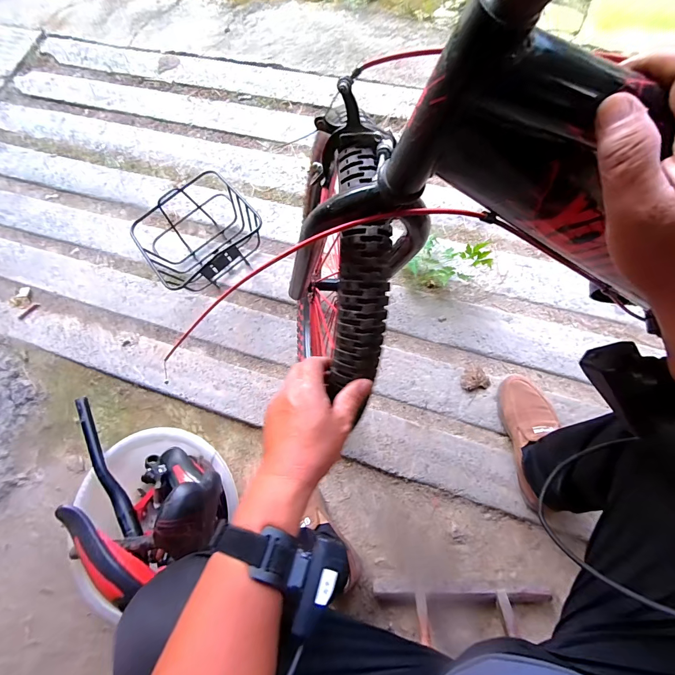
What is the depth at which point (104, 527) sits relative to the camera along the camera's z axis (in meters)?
0.662

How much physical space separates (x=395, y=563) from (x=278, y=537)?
1.787 ft

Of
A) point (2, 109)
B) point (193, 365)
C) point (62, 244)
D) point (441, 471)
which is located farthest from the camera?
point (2, 109)

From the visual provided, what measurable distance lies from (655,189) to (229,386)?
783 mm

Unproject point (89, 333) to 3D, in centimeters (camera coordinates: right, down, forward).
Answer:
(-63.2, -1.1, 86.5)

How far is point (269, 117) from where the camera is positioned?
3.189 feet

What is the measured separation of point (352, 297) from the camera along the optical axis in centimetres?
33.5

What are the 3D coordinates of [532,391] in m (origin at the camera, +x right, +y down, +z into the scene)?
(0.401, 0.111, 0.697)

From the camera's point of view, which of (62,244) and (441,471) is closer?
(441,471)

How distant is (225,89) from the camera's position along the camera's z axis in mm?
1006

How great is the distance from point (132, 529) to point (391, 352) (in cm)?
64.4

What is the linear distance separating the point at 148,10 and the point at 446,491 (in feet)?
5.579

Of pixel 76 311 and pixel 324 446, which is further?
pixel 76 311

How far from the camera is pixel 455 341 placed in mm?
772

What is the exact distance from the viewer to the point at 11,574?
2.605 ft

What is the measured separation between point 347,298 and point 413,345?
48.2cm

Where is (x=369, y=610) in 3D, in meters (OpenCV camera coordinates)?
(0.064, 0.552, 0.686)

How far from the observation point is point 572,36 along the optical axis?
1.011 metres

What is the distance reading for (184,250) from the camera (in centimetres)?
90.7

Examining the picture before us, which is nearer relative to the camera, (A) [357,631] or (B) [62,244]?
(A) [357,631]

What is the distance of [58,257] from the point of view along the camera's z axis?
2.971 ft

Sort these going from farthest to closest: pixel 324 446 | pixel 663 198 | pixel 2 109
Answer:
1. pixel 2 109
2. pixel 324 446
3. pixel 663 198

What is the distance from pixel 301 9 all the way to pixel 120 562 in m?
1.571
